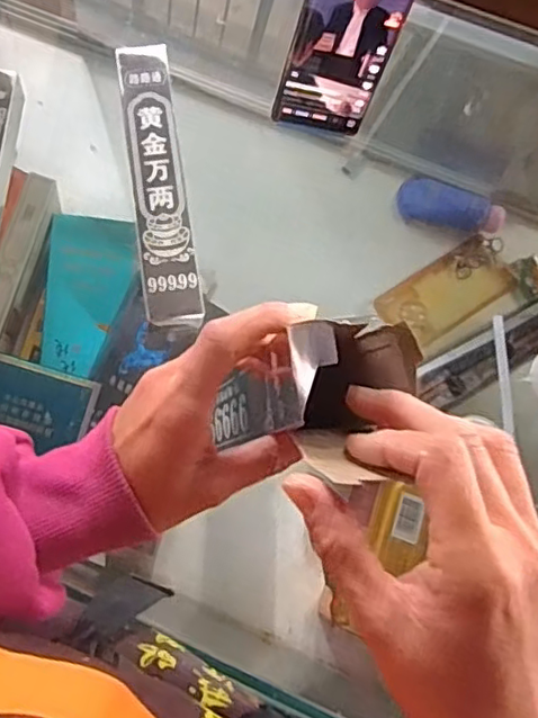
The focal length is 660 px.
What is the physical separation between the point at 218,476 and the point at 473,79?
617mm

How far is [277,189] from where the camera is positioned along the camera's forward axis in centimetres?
81.0

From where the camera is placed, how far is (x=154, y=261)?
477mm

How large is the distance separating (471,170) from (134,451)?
62.4 cm

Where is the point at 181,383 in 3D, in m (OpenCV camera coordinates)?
(-0.041, 0.010, 0.293)

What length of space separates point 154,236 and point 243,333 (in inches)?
8.61

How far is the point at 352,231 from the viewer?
80.4 centimetres

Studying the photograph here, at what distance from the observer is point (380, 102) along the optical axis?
781 mm

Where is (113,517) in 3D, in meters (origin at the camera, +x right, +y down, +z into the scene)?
(-0.076, 0.074, 0.313)

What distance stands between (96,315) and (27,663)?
18.01 inches

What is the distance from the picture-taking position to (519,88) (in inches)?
29.46

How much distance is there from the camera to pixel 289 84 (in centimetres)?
51.9

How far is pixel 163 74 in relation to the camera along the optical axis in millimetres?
500

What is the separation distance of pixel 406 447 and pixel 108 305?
0.483 metres

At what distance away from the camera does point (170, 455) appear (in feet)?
0.981

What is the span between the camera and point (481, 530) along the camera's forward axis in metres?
0.254

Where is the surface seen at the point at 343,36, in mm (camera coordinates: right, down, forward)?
(52, -240, 487)
